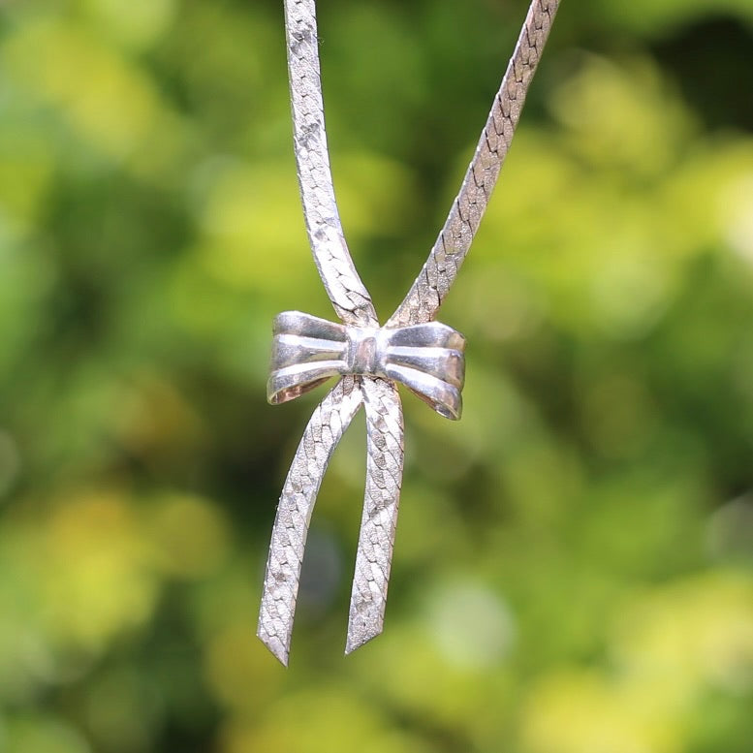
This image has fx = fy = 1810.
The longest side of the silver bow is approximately 22 mm.
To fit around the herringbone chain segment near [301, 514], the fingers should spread 4 mm.
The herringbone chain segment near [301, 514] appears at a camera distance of 211 mm.
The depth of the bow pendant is 209 mm.
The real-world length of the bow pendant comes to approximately 40 mm.
